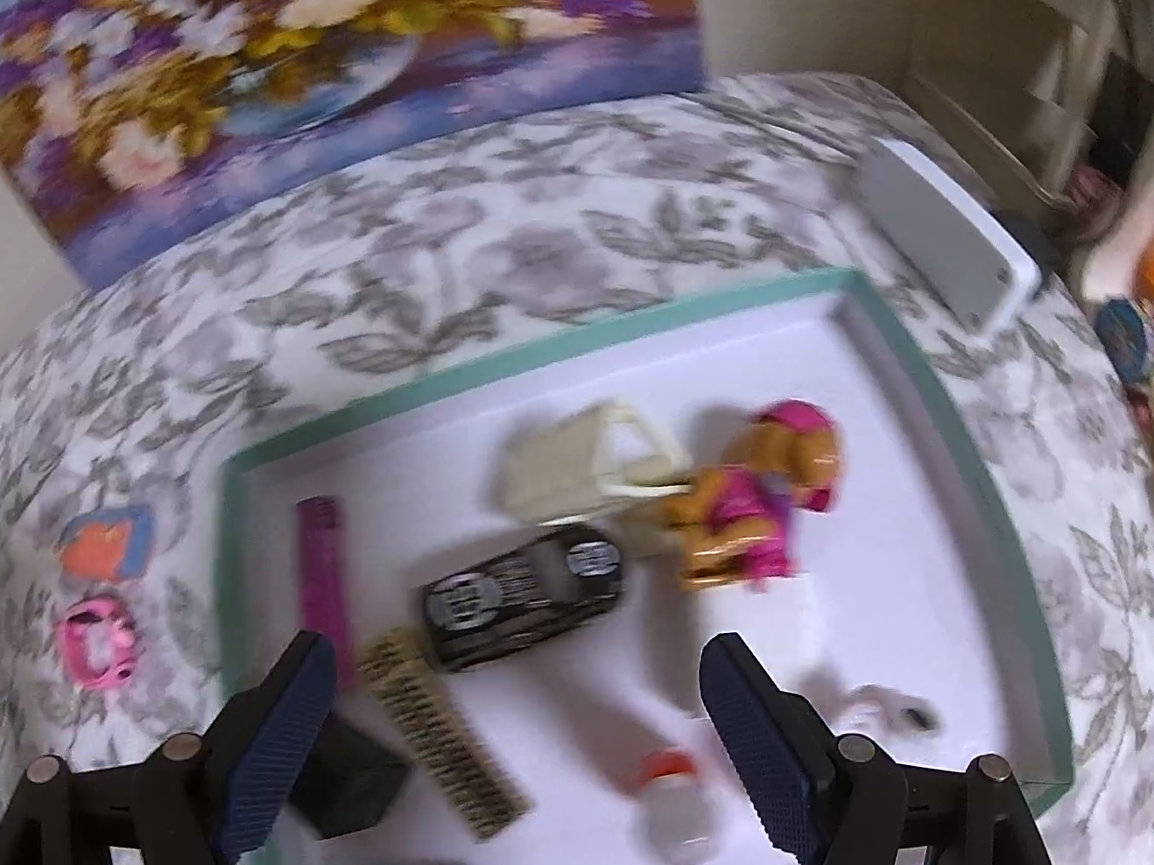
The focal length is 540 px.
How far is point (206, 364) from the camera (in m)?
0.281
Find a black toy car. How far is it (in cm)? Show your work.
Pixel: (486, 613)
Endpoints: (427, 638), (620, 553)
Size in the image = sqrt((620 - 427)^2 + (638 - 553)^2) = 211 px
Actual size ≈ 6.7 cm
Distance from the camera = focal length * actual size / size in the image = 540 * 6.7 / 211 = 17.1 cm
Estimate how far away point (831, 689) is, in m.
0.152
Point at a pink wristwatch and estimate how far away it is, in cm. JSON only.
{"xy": [107, 616], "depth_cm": 21.4}
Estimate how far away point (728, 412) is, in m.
0.200
